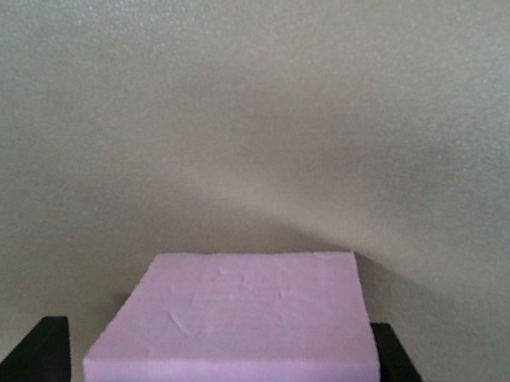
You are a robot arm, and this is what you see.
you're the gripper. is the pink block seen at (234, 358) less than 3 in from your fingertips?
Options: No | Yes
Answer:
Yes
